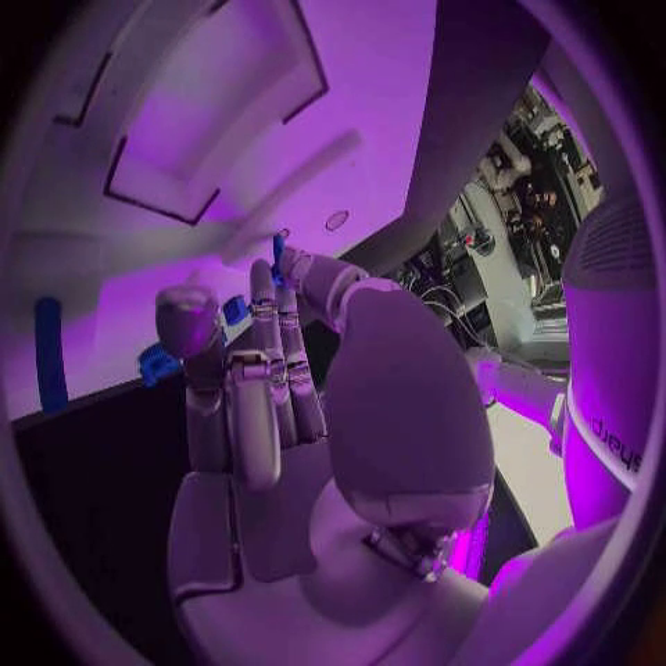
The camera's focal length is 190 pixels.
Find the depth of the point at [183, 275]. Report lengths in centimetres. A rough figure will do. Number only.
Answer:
10
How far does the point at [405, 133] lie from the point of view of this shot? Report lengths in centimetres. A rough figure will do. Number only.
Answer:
9
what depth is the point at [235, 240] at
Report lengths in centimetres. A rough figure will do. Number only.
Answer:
11
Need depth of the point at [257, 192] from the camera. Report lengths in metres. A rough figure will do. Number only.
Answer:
0.09
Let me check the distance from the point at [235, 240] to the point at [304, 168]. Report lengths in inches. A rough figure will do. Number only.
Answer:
2
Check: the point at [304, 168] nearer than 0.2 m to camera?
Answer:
yes
